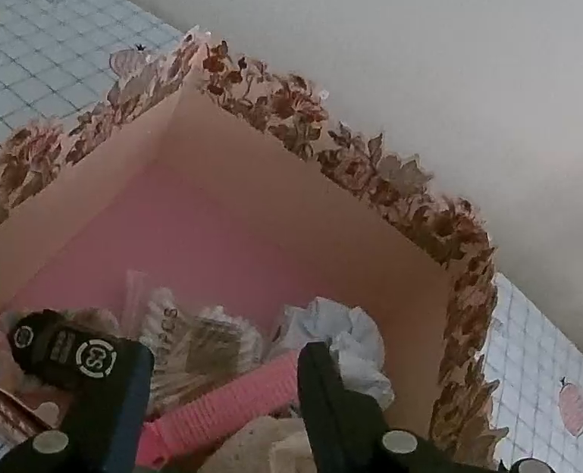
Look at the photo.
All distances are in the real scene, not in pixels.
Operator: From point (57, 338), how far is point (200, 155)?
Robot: 17.3 centimetres
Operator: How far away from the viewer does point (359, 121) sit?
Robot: 53.6 centimetres
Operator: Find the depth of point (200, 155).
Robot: 32.2 centimetres
